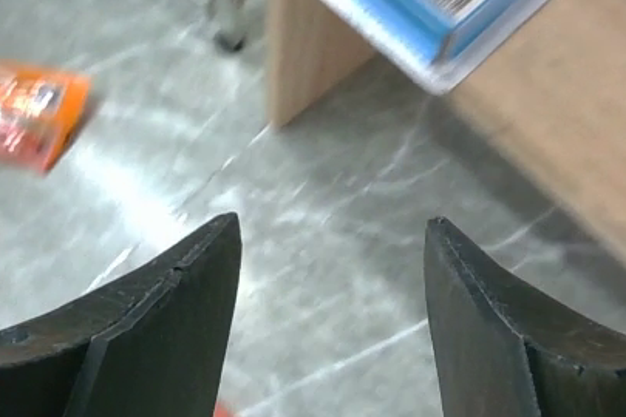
### How far does the orange razor packet at pixel (x=14, y=111) lie from the point of view of this shot?
1: 67.9 cm
2: 43.6 cm
3: 28.0 cm
4: 105.7 cm
2: 43.6 cm

### Before grasping the orange razor packet at pixel (x=14, y=111), does the gripper need to go left?
1: No
2: Yes
2: Yes

